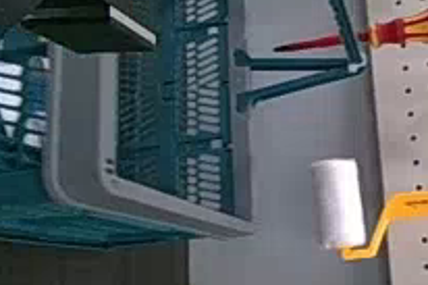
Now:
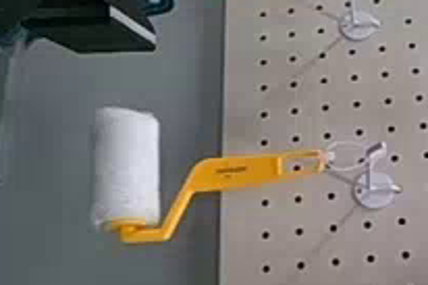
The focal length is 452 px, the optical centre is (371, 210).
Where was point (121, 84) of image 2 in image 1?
[282, 107]
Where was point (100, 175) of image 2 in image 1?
[329, 213]
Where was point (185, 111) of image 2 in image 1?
[339, 130]
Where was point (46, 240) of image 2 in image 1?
[241, 239]
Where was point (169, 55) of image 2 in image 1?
hidden
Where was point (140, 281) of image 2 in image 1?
[319, 272]
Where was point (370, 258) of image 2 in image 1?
out of view
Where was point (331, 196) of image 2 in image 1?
out of view
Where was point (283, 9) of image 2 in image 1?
hidden
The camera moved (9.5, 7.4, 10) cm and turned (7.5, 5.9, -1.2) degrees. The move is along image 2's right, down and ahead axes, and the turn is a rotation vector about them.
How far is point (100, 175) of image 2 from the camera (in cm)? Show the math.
Same point in image 1: (329, 213)
Lens distortion: small
With the camera's turn undone = (329, 213) rotated by (-7.5, -5.9, 1.2) degrees = (280, 272)
Shift in x = 280 − 100 = 180 px
Pixels from centre = 280 − 371 = -91 px
Depth = (focal length × move right − pixels from centre × move ahead) ÷ shift = (452 × 9.5 − (-91) × 10) ÷ 180 = (4294 − (-910)) ÷ 180 = 5204 ÷ 180 = 28.9 cm
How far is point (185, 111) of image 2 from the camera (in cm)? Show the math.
Same point in image 1: (339, 130)
Lens distortion: small
With the camera's turn undone = (339, 130) rotated by (-7.5, -5.9, 1.2) degrees = (294, 188)
Shift in x = 294 − 185 = 109 px
Pixels from centre = 294 − 371 = -77 px
Depth = (focal length × move right − pixels from centre × move ahead) ÷ shift = (452 × 9.5 − (-77) × 10) ÷ 109 = (4294 − (-770)) ÷ 109 = 5064 ÷ 109 = 46.5 cm
